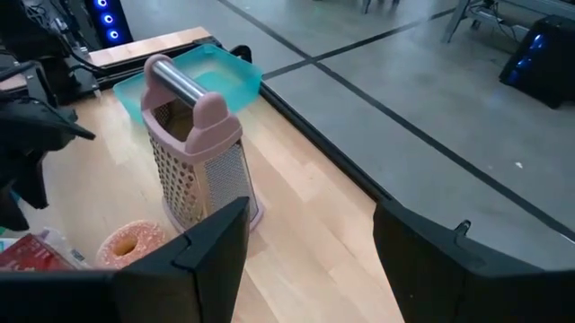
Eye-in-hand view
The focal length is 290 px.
Suppose a check flags an error unless the pink-handled grater sits left of the gripper from the camera's view. Would the check pass?
yes
Tapping the pink-handled grater on its left edge sends it which way, toward the centre or away from the centre of the image?
toward the centre
If a pan meant to centre the donut went the wrong way, which edge of the view would the donut drift toward, left or right?
left
